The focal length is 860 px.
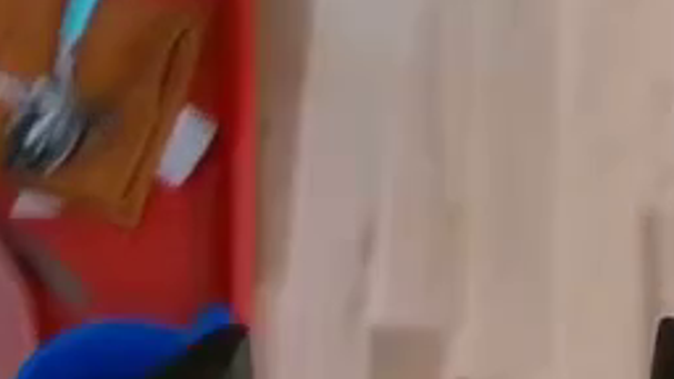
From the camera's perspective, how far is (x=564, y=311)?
42.0 cm

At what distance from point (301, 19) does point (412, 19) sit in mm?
60

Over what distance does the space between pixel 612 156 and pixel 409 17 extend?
0.132m

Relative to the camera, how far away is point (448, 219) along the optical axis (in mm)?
437

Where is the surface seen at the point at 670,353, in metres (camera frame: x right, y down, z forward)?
(0.039, 0.019, 0.098)

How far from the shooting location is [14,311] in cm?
43.3

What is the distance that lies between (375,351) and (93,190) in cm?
16.0

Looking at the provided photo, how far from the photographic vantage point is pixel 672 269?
422 mm

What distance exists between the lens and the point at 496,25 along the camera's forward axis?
0.464 meters

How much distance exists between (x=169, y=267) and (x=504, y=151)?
7.15 inches

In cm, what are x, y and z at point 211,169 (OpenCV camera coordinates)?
(-6.5, -1.0, 45.0)

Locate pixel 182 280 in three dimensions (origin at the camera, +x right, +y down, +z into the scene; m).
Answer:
(-0.077, 0.046, 0.435)

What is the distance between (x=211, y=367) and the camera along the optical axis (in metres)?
0.090

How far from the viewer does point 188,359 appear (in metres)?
0.091

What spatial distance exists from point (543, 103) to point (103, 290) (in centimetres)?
24.7

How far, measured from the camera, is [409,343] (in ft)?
1.383

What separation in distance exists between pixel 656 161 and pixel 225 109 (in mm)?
225

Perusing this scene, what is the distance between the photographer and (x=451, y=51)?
1.514ft
